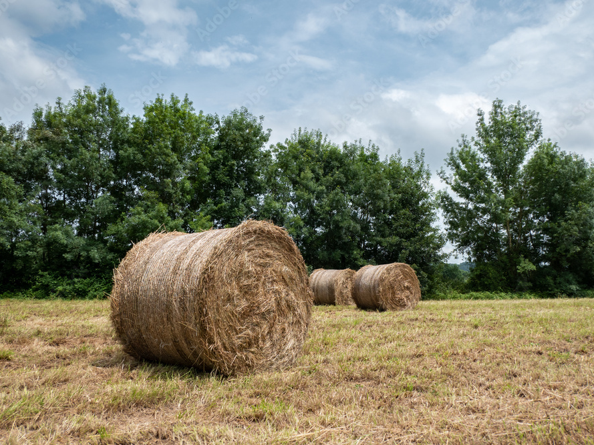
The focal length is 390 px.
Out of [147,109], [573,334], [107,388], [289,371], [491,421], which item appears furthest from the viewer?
[147,109]

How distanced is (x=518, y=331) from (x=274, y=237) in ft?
14.6

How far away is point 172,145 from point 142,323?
52.2ft

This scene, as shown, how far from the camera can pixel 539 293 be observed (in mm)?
20472

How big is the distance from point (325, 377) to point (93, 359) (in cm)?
291

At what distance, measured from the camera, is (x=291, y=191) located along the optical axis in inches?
904

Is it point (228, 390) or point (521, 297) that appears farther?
point (521, 297)

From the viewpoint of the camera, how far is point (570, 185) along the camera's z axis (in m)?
21.5

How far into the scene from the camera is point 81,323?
24.8ft

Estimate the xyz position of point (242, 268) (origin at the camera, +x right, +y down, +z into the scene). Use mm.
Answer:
(-649, 554, 4648)

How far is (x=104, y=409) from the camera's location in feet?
10.1

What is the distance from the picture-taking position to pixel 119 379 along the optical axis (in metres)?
3.85

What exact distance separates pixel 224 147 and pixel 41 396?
1898 cm

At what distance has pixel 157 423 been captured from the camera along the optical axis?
9.27 feet

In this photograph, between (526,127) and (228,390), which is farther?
(526,127)

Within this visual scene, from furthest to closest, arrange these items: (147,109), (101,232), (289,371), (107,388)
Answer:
(147,109) > (101,232) > (289,371) > (107,388)

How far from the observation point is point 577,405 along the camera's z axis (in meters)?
3.01

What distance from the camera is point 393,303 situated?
1160cm

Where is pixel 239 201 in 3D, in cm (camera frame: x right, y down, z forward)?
(-294, -106, 1986)

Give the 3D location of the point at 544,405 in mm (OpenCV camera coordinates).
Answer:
(1984, 1469, 3061)

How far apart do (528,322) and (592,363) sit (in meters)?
3.44

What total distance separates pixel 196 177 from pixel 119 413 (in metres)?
17.2

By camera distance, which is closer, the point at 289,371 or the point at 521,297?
the point at 289,371
